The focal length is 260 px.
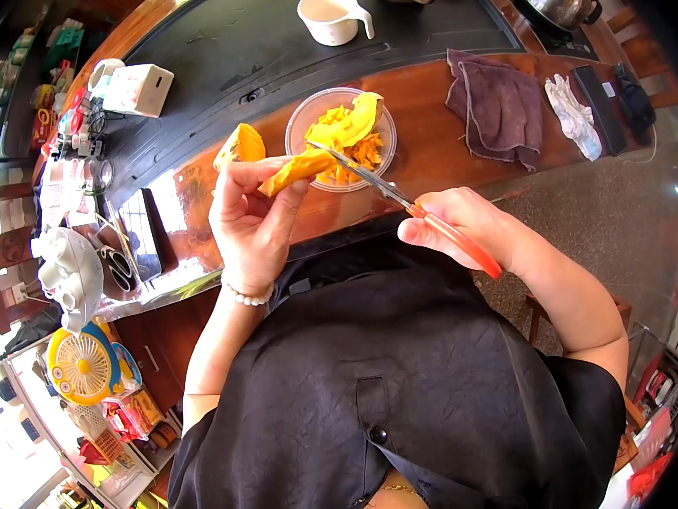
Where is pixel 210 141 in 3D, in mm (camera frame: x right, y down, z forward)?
(-192, -173, 334)

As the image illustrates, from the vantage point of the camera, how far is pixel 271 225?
0.665ft

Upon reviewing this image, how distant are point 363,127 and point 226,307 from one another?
0.23 metres

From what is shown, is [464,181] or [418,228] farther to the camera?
[464,181]

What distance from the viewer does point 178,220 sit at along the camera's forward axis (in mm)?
582

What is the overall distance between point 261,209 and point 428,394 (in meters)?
0.21

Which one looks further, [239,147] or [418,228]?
[239,147]

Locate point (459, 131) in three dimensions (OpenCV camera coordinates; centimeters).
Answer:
(15.6, -15.6, 28.1)

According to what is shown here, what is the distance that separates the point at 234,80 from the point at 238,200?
0.28 m

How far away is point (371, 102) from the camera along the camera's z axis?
22.0 centimetres

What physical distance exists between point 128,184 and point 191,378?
1.294ft

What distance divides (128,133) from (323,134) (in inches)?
17.29

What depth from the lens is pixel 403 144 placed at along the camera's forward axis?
29.5cm

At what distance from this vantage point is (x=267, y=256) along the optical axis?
20.6cm

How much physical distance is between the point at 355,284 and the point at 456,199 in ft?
0.46

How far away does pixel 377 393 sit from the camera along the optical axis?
0.17m

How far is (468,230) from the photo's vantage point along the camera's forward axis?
0.19 metres

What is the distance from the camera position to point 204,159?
335mm

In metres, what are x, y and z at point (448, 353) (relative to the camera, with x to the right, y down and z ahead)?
(0.089, 0.078, 0.185)

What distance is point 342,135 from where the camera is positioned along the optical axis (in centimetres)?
25.5
